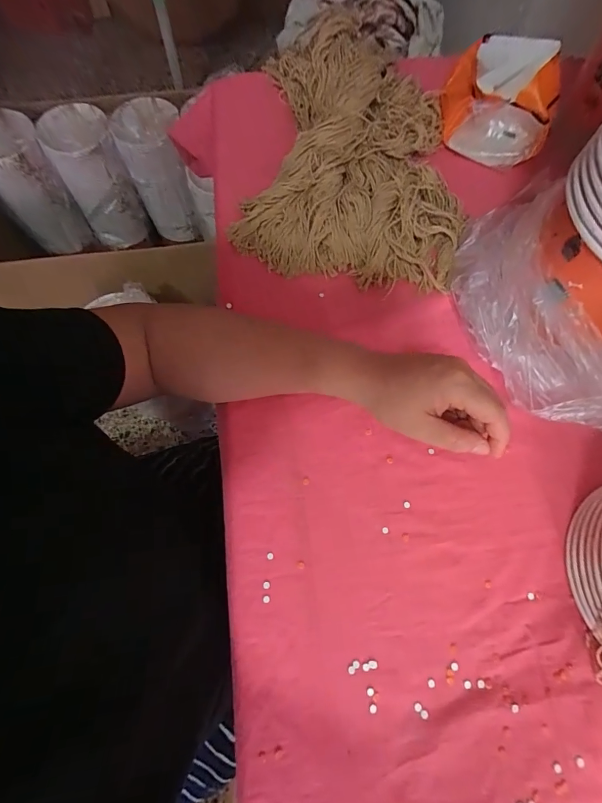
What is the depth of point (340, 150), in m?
0.402
